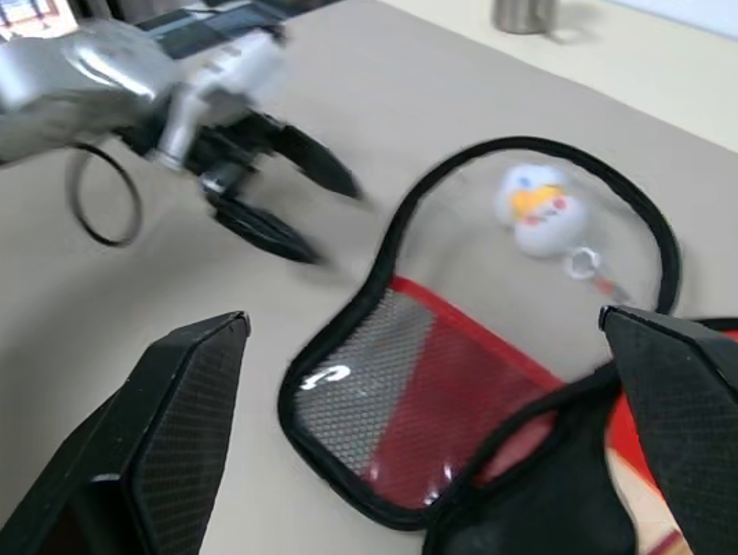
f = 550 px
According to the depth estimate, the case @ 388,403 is 12.0 inches from the camera.
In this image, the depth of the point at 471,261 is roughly 14.8 inches.
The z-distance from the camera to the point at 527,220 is 14.3 inches.
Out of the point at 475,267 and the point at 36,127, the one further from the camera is the point at 475,267.
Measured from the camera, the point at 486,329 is 12.6 inches away.
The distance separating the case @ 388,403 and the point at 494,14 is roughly 20.2 inches.
